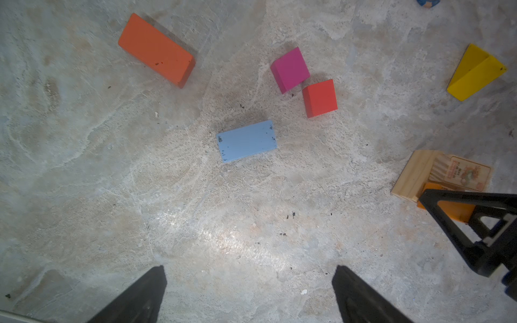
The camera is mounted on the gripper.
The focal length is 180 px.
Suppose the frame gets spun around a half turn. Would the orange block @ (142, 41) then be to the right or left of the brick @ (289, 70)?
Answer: right
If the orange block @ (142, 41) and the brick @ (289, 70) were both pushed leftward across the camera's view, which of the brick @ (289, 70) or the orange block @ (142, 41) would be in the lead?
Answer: the orange block
